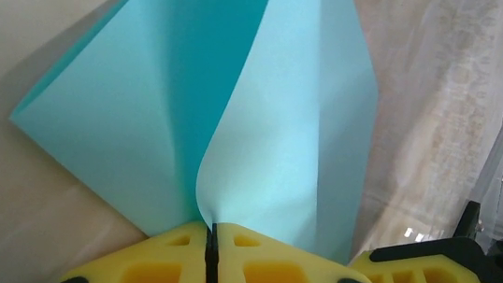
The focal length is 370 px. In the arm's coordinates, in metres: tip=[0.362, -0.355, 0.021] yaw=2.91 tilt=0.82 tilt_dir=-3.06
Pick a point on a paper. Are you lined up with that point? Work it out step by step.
Paper: at (190, 105)
Where the gripper would land if lowered vertically: (201, 233)
Offset right in the picture ≈ -0.009 m
Offset up in the picture ≈ 0.037 m
Picture right, in the arm's axes = (cos(yaw), sin(yaw)) = (cos(2.91), sin(2.91)) = (-0.973, 0.230)
Picture up, in the arm's axes = (-sin(yaw), cos(yaw)) = (-0.230, -0.973)
Move = offset right · picture right + offset up · picture up = -0.009 · (-0.973, 0.230) + 0.037 · (-0.230, -0.973) = (0.000, -0.038) m
Goal = tip + move = (0.362, -0.355) + (0.000, -0.038) = (0.362, -0.393) m
Distance to move = √(0.000² + (-0.038)²) = 0.038 m
Lined up (within 0.02 m)? 0.038 ≥ 0.02, so no
